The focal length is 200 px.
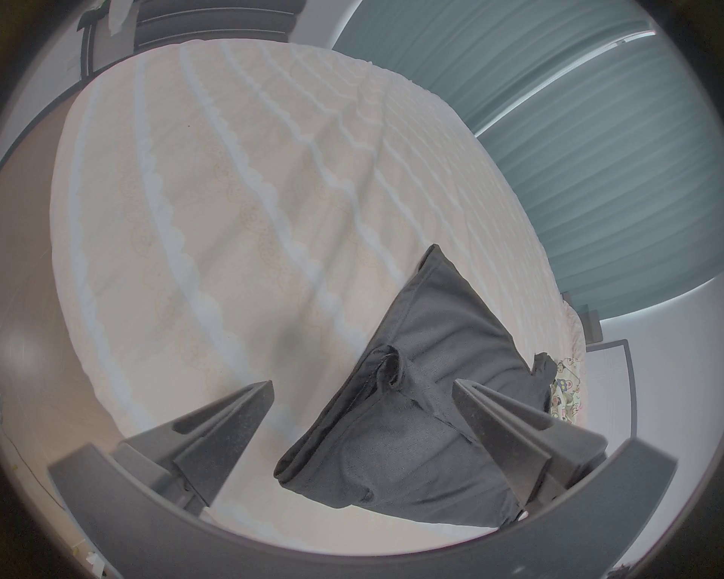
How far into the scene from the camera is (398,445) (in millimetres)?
133

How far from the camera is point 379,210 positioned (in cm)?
19.9

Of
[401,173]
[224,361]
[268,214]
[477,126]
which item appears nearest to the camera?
[224,361]

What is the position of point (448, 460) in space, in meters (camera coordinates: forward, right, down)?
(0.155, 0.093, 0.181)

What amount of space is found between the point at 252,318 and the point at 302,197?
0.107 meters

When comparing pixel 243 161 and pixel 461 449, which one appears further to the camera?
pixel 461 449

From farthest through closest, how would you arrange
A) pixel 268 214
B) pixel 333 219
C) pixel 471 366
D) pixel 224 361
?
pixel 471 366
pixel 333 219
pixel 268 214
pixel 224 361

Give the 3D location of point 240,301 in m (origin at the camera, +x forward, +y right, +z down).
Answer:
(0.113, -0.077, 0.008)

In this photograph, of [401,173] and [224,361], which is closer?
[224,361]

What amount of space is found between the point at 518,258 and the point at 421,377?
1.714 ft

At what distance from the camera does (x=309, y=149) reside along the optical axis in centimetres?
17.0

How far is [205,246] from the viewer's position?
10.7cm

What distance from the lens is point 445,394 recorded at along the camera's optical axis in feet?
0.572

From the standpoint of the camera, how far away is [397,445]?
0.133 m

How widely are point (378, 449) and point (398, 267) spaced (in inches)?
6.31

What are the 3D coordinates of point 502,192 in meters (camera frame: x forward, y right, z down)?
(0.625, 0.563, -0.388)

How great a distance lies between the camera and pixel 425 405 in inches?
6.19

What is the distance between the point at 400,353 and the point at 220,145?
0.239 m

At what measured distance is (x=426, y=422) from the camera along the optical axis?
153mm

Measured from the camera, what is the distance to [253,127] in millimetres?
148

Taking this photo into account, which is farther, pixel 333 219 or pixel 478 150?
pixel 478 150

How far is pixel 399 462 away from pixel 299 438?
0.294 feet

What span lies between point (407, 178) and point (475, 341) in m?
0.237
